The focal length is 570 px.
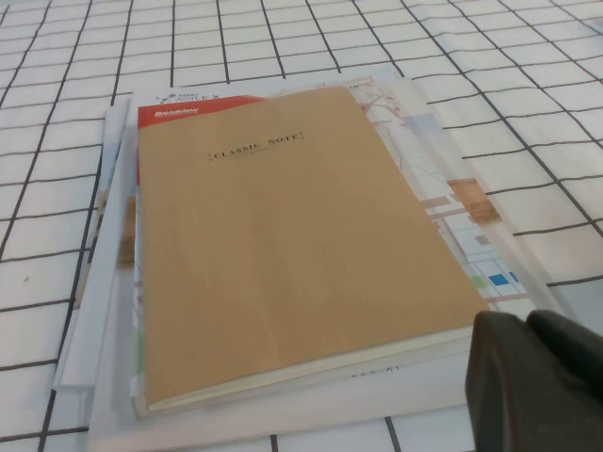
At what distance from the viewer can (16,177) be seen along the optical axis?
39.5cm

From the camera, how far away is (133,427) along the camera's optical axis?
0.767 ft

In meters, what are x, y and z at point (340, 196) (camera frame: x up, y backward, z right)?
(0.020, -0.297, 0.023)

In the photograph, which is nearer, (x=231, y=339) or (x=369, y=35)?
(x=231, y=339)

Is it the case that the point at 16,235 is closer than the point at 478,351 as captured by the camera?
No

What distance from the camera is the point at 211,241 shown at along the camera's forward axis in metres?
0.280

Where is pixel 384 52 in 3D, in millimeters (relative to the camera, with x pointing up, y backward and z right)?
(162, -511, 79)

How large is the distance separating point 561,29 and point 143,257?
445 millimetres

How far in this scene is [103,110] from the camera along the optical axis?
1.509 feet

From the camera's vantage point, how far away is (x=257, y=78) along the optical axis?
487 millimetres

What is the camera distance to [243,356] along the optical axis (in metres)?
0.227

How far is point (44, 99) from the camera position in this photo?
0.484m

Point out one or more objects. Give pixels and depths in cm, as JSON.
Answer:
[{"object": "tan notebook", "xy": [284, 245], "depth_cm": 27.3}]

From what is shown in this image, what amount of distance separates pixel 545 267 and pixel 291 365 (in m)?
0.153

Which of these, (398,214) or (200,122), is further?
(200,122)

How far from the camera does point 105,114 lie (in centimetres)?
45.4

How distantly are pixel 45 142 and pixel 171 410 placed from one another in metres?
0.281

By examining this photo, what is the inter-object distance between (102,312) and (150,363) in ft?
0.216
